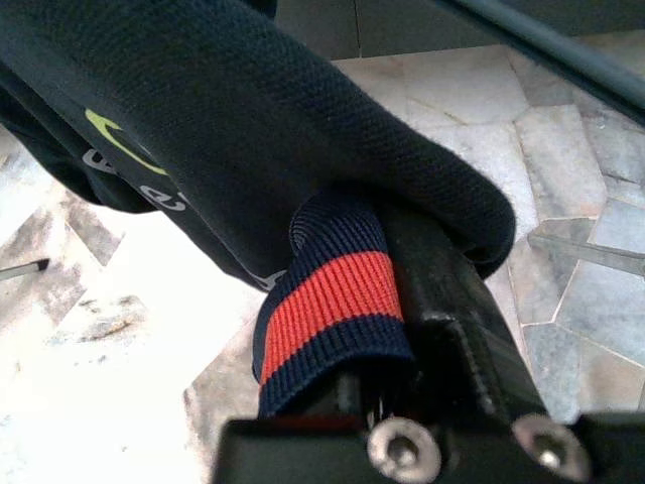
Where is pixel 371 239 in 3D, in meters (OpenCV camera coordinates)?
(0.007, 0.000, 0.061)

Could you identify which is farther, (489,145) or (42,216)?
(42,216)

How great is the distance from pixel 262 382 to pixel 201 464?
0.735m

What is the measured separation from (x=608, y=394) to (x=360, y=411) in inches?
28.40

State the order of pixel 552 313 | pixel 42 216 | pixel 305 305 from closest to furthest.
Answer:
pixel 305 305, pixel 552 313, pixel 42 216

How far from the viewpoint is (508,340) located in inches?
2.99

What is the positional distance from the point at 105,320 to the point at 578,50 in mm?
929

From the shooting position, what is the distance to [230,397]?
0.720 meters

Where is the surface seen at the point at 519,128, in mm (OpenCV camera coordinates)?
(415, -226, 857)

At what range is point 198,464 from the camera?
0.682m

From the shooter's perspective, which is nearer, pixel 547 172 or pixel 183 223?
pixel 183 223

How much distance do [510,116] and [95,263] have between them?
964 mm

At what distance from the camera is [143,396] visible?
0.753m

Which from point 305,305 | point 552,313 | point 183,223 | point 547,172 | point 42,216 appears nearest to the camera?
point 305,305

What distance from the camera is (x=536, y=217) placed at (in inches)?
30.03

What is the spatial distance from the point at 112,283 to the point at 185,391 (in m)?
0.303

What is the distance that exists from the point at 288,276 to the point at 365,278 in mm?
13

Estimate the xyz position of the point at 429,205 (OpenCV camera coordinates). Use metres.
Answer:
(0.018, -0.005, 0.067)

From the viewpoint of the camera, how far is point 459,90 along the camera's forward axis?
0.930m

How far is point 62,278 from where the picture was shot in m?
0.909

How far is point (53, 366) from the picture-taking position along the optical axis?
0.818 m

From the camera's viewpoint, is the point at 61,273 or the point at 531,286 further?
the point at 61,273

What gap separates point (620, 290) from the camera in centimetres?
67.8
